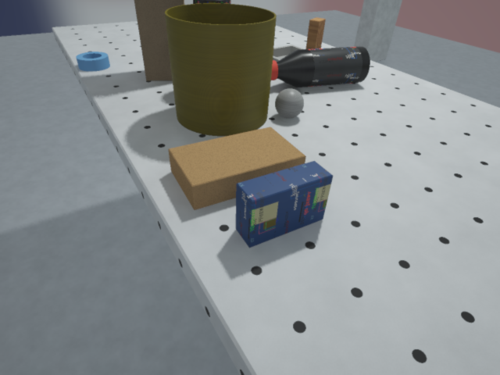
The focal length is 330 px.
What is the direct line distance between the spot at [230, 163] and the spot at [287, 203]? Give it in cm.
8.2 cm.
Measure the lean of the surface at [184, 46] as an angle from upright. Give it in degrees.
0 deg.
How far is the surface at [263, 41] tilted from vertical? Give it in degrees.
0 deg.
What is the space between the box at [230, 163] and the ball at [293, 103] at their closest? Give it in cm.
7.1 cm.
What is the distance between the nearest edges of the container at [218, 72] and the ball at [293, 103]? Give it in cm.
0.9 cm.
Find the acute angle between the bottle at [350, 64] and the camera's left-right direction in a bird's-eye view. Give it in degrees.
18 deg.
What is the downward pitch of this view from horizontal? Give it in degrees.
37 deg.
